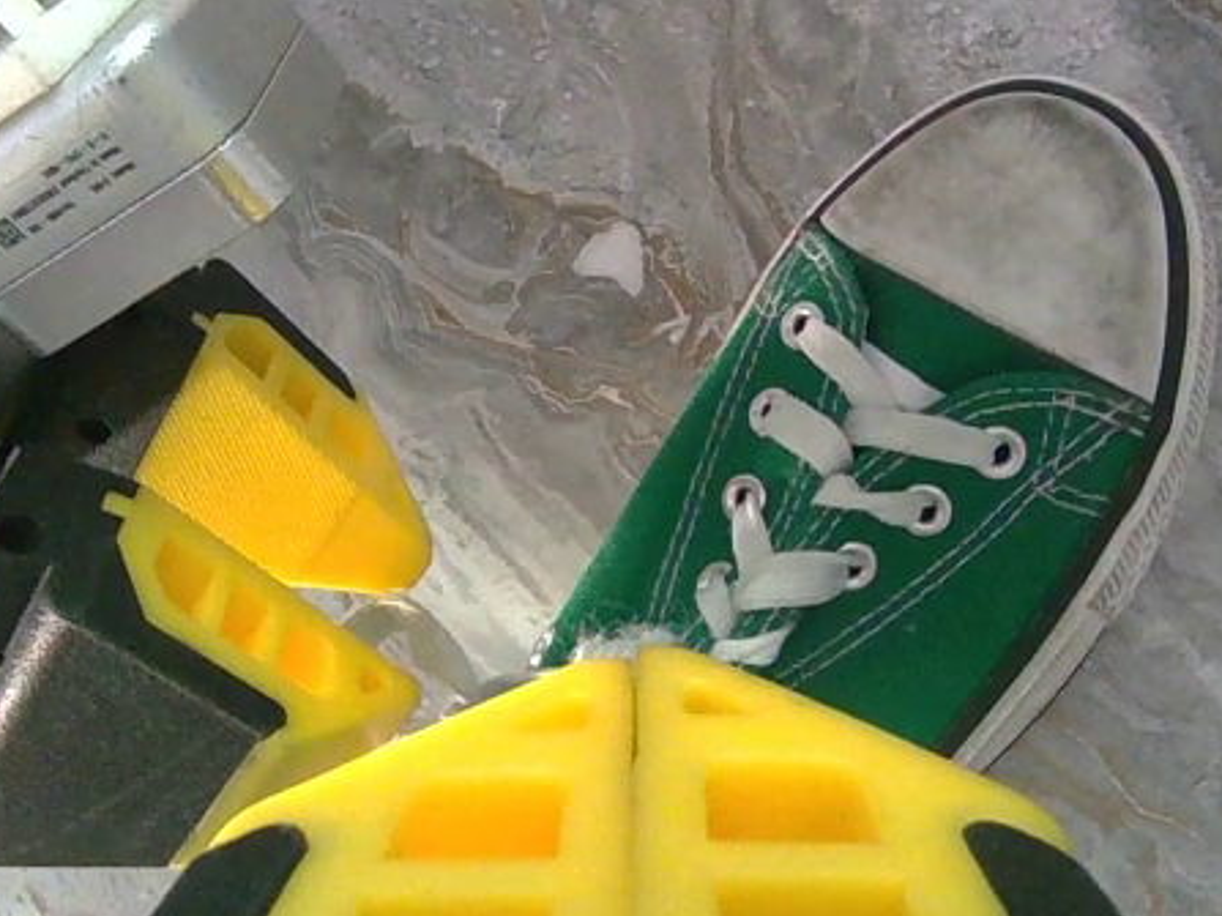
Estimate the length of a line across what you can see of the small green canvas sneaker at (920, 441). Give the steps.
Physical span: about 8.8 cm
Opposite edges: (734, 328), (1141, 574)
Span in the image = sqrt((1141 - 734)^2 + (574 - 328)^2) = 476 px
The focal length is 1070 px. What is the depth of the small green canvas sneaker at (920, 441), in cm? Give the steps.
Depth = focal length * physical span / span in the image = 1070 * 8.8 / 476 = 19.8 cm
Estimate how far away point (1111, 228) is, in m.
0.195
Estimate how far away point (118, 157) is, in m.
0.116
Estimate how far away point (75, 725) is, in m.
0.137
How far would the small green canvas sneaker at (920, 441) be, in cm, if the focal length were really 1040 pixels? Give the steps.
Depth = focal length * physical span / span in the image = 1040 * 8.8 / 476 = 19.2 cm
